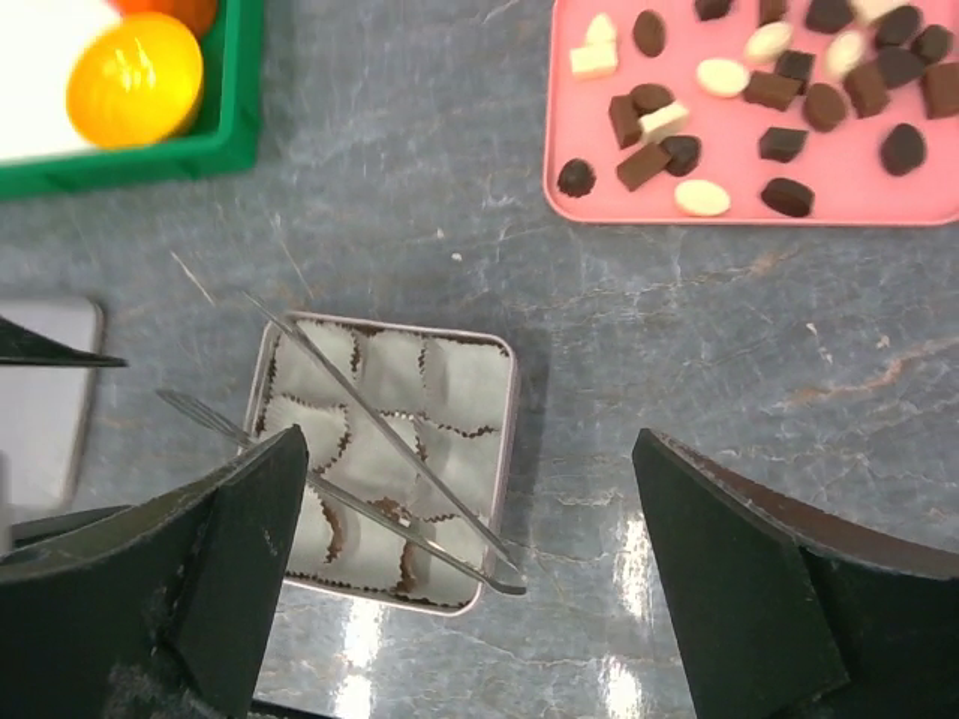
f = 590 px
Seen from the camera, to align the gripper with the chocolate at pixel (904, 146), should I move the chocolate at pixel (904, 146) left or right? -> left
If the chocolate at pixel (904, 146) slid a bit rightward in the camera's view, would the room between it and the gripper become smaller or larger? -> larger
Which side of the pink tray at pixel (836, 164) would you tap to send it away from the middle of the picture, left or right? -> left
